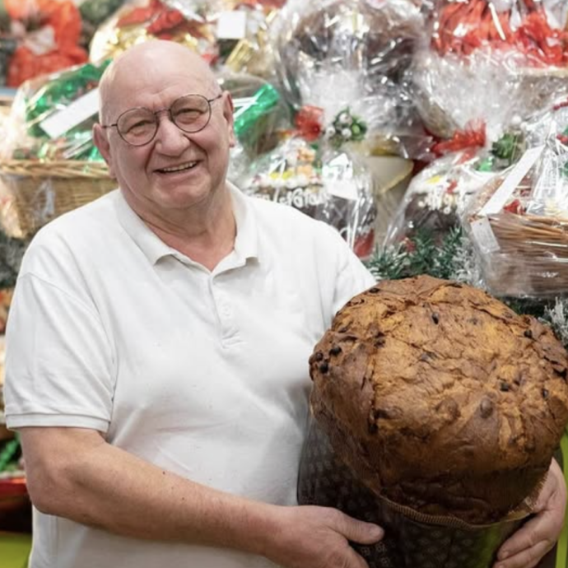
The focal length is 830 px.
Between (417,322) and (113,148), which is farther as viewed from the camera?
(113,148)

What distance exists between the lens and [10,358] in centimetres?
131

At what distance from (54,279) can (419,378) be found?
0.62 meters

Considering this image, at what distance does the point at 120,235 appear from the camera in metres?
1.41

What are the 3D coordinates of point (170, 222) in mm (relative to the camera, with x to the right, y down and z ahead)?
(-197, -107, 1441)

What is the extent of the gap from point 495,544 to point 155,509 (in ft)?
1.64

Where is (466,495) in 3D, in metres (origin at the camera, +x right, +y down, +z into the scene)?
(0.23, 0.26, 1.03)

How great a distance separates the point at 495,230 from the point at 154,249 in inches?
24.4

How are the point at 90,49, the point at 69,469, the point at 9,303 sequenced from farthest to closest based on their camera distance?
the point at 90,49, the point at 9,303, the point at 69,469

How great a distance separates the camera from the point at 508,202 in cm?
154

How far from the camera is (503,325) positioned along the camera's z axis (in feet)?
3.71

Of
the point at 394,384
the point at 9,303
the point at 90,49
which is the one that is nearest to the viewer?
the point at 394,384

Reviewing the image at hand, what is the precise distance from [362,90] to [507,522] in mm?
1410

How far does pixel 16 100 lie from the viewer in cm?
236

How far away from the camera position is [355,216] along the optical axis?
2053 mm

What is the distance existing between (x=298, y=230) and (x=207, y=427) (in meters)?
0.43

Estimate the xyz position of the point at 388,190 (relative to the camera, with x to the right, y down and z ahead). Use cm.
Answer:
(28, -25, 225)

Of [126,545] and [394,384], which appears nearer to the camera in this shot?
[394,384]

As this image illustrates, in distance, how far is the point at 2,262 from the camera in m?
2.22

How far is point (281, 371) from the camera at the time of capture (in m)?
1.41

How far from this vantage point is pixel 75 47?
9.04 feet

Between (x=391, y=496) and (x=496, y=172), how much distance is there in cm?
104

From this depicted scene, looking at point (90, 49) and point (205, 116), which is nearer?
point (205, 116)
